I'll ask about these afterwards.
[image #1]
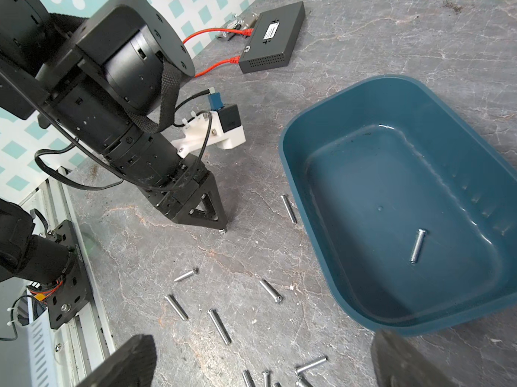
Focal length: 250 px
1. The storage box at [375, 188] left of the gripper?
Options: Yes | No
No
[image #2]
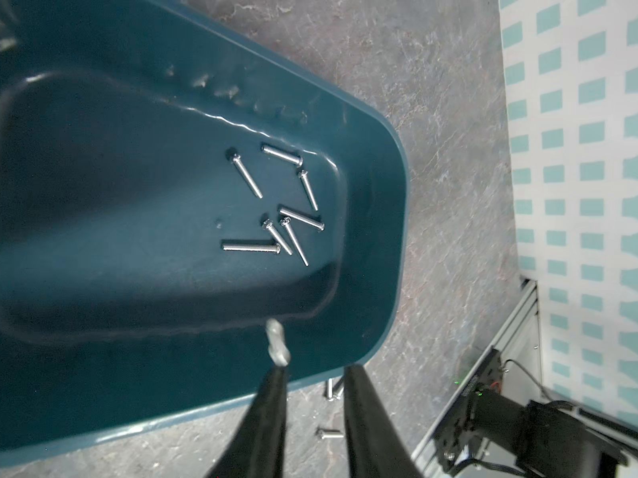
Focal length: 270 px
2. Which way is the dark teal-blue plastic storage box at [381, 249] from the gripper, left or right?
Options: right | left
right
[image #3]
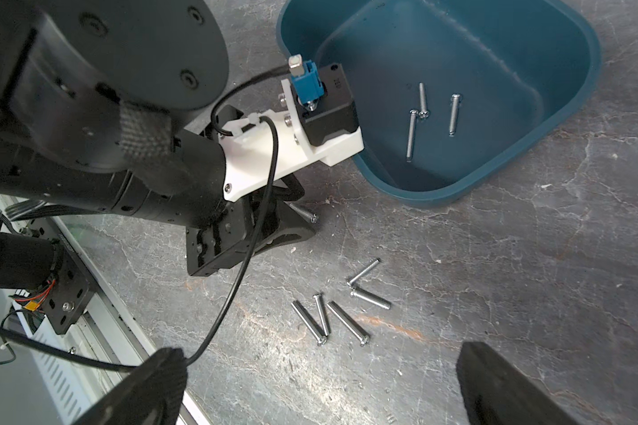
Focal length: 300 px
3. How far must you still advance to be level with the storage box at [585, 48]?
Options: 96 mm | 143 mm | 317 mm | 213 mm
143 mm
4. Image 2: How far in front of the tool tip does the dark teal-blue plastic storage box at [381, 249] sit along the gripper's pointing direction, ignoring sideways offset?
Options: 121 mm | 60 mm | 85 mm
121 mm
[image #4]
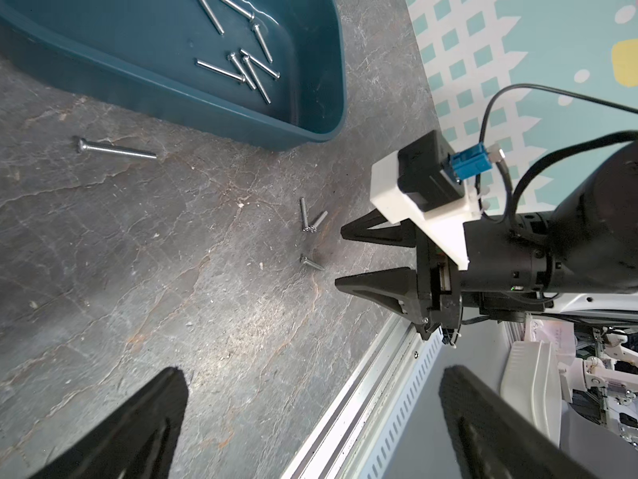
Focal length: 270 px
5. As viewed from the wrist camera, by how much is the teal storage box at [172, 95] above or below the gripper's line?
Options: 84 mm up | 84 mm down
84 mm up
